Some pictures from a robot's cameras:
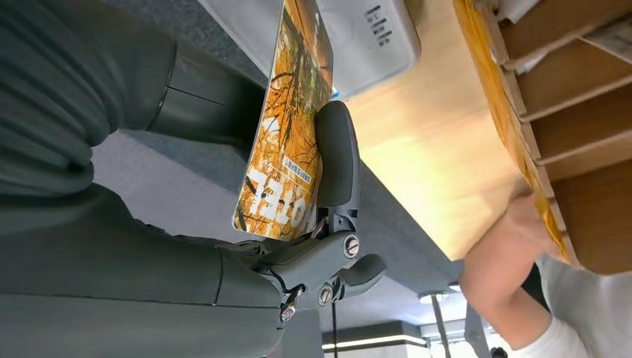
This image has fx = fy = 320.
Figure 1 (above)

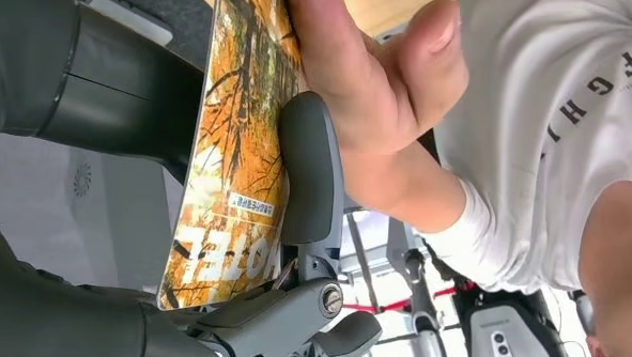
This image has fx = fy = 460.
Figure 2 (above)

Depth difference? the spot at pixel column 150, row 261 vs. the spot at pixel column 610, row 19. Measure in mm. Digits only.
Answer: 544
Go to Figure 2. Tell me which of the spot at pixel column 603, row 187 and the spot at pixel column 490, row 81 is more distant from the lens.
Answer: spot at pixel column 490, row 81
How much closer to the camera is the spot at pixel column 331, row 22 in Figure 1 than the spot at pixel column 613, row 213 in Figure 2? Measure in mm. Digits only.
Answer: 393
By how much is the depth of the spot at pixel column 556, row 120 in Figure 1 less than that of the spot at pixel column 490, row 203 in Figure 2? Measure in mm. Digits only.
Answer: 496
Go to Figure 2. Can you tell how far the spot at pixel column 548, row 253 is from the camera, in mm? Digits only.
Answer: 613
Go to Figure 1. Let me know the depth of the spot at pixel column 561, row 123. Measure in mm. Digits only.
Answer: 153
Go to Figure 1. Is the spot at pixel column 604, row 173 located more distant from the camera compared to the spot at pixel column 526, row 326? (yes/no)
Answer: No.
